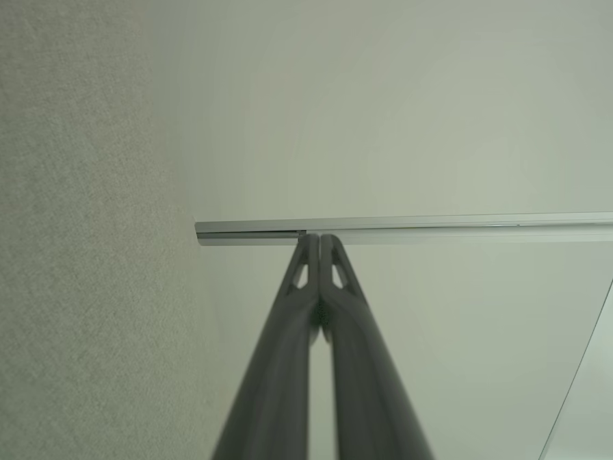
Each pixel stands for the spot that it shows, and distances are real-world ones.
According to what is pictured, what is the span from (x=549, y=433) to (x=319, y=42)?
4.461 feet

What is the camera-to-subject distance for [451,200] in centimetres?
72.1

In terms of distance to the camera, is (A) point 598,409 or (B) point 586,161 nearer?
(B) point 586,161

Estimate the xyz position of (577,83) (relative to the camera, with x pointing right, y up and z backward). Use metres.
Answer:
(0.524, 0.285, -0.596)

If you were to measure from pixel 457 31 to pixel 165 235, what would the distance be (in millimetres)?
592

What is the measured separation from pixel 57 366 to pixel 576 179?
899 mm

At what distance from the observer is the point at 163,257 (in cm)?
33.6

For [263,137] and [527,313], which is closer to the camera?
[263,137]

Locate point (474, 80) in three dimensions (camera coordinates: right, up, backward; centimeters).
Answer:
(31.8, 28.5, -60.6)

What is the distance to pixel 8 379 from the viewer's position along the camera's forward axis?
16.9 cm

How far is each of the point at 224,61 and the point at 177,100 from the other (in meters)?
0.118

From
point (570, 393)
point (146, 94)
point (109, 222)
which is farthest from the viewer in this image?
point (570, 393)

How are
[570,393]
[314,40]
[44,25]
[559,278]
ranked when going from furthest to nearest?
1. [570,393]
2. [559,278]
3. [314,40]
4. [44,25]

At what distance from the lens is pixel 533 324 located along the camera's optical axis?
0.856 meters

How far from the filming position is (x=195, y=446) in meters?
0.390

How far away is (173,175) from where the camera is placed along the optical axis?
0.376 meters

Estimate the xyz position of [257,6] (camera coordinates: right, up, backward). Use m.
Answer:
(-0.085, 0.387, -0.569)

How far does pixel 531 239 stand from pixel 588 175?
0.593 feet

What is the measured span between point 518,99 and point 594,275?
507 mm

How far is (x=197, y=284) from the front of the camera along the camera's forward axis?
1.415 feet

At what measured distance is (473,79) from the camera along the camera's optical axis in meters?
0.605

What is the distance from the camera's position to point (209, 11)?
575mm

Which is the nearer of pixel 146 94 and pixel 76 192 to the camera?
pixel 76 192
